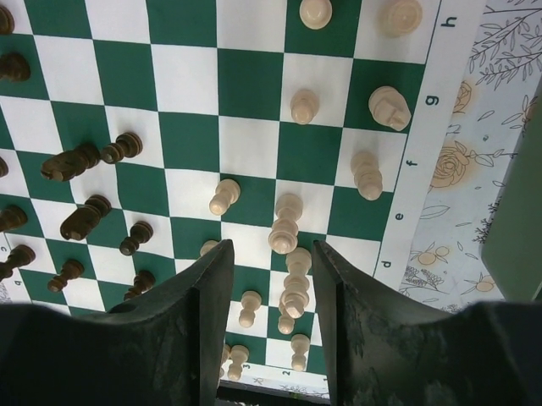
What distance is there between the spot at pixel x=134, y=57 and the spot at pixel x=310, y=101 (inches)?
4.1 in.
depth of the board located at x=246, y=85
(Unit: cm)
18.9 cm.
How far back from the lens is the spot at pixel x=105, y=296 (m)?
0.289 m.
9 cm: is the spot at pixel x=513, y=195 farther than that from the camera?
Yes.
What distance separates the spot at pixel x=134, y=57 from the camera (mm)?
190 mm.
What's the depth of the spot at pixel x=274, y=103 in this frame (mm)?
192 mm.
